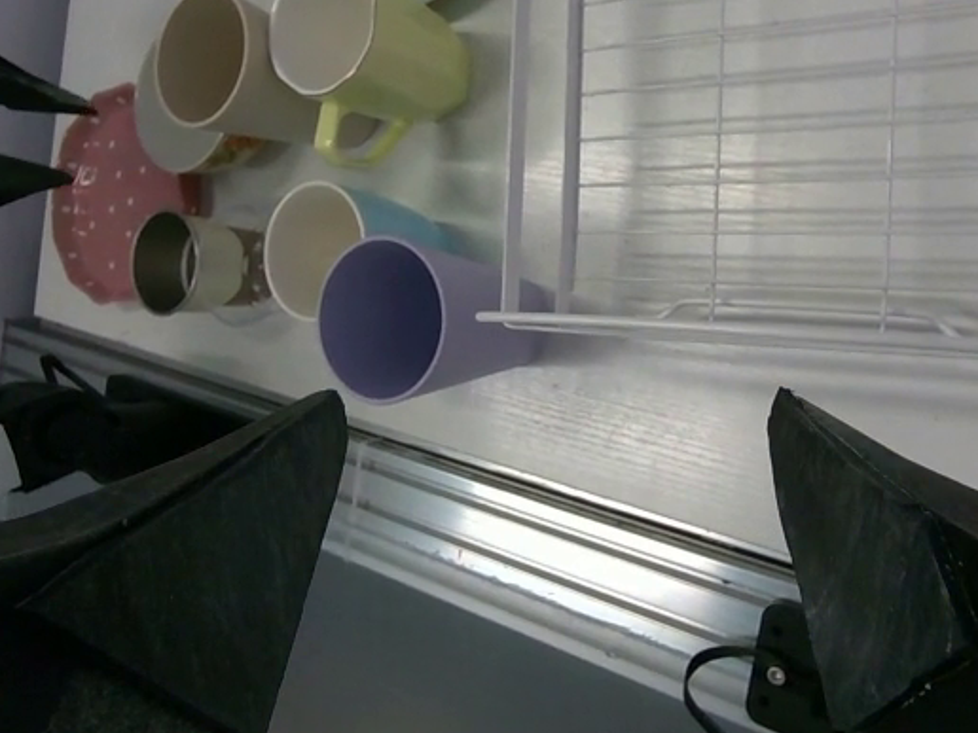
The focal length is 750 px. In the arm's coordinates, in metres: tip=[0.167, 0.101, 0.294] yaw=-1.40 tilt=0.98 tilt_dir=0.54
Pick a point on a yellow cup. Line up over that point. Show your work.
Yellow cup: at (378, 42)
Going straight down, the gripper lands at: (824, 357)
Gap right in the picture: about -0.219 m
Gap up in the picture: about 0.175 m
Picture right, in the arm's axes = (cos(yaw), sin(yaw)) = (cos(-1.40), sin(-1.40)) = (0.170, -0.985)
Picture up, in the arm's axes = (-sin(yaw), cos(yaw)) = (0.985, 0.170)
Move = gap right * picture right + gap up * picture up = -0.219 * (0.170, -0.985) + 0.175 * (0.985, 0.170) = (0.135, 0.245) m
Goal = tip + move = (0.167, 0.101) + (0.135, 0.245) = (0.302, 0.346) m
Distance to move = sqrt(0.135^2 + 0.245^2) = 0.280 m
Lined up before the move (within 0.02 m)? 0.280 >= 0.02, so no
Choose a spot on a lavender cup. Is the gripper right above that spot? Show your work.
Lavender cup: at (402, 336)
Going straight down, the gripper lands at: (824, 357)
Gap right in the picture: about -0.222 m
Gap up in the picture: about 0.011 m
Picture right, in the arm's axes = (cos(yaw), sin(yaw)) = (cos(-1.40), sin(-1.40)) = (0.170, -0.985)
Picture up, in the arm's axes = (-sin(yaw), cos(yaw)) = (0.985, 0.170)
Move = gap right * picture right + gap up * picture up = -0.222 * (0.170, -0.985) + 0.011 * (0.985, 0.170) = (-0.027, 0.221) m
Goal = tip + move = (0.167, 0.101) + (-0.027, 0.221) = (0.140, 0.322) m
Distance to move = sqrt((-0.027)^2 + 0.221^2) = 0.223 m
Lined up (within 0.02 m)? 0.223 >= 0.02, so no
